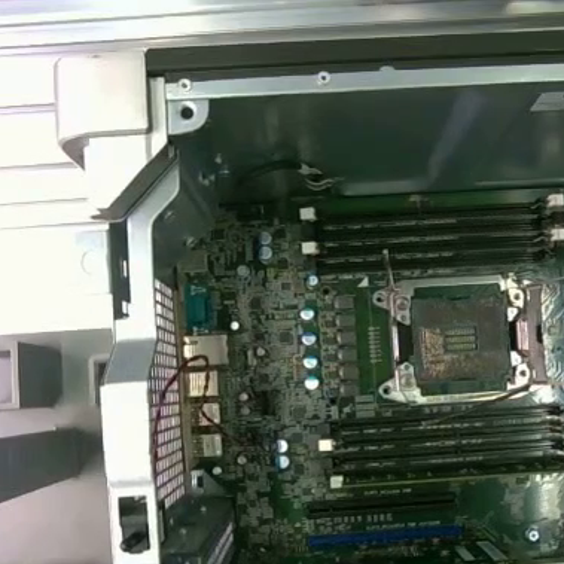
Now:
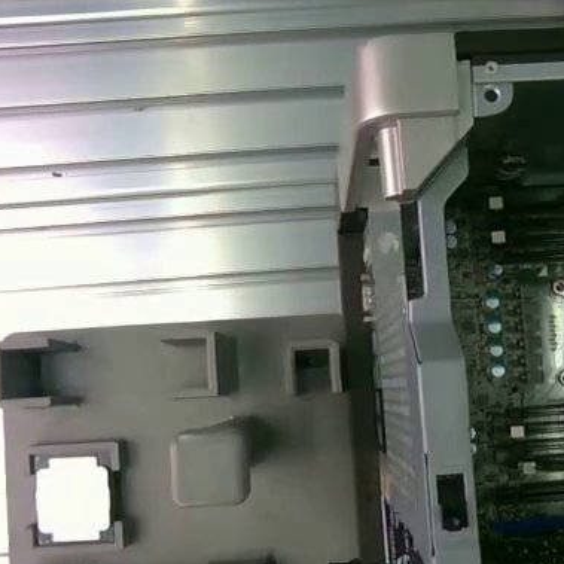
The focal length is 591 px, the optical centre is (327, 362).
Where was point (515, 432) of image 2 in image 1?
[324, 445]
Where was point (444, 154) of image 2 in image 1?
[137, 172]
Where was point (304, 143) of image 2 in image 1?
hidden
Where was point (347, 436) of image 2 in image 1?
hidden
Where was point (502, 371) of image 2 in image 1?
[315, 383]
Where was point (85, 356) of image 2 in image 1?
out of view
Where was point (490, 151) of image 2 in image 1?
[278, 163]
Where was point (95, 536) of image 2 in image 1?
out of view
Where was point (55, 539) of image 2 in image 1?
out of view
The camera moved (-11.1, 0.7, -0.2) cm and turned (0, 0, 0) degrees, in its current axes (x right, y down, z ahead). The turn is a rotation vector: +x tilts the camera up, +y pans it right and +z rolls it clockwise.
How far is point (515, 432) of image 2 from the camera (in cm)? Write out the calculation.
In image 1: (324, 445)
Lens distortion: small
Corrected for the turn = (324, 445) rotated by (0, 0, 0) degrees = (324, 445)
Disparity in x = 324 − 515 = -191 px
Pixels from centre = 324 − 327 = -3 px
Depth = (focal length × move right − pixels from centre × move ahead) / disparity = (591 × (-11.1) − (-3) × (-0.2)) / (-191) = (-6560.1 − 0.6) / (-191) = -6560.7 / (-191) = 34.3 cm
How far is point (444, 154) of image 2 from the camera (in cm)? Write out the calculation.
In image 1: (137, 172)
Lens distortion: small
Corrected for the turn = (137, 172) rotated by (0, 0, 0) degrees = (137, 172)
Disparity in x = 137 − 444 = -307 px
Pixels from centre = 137 − 327 = -190 px
Depth = (focal length × move right − pixels from centre × move ahead) / disparity = (591 × (-11.1) − (-190) × (-0.2)) / (-307) = (-6560.1 − 38) / (-307) = -6598.1 / (-307) = 21.5 cm
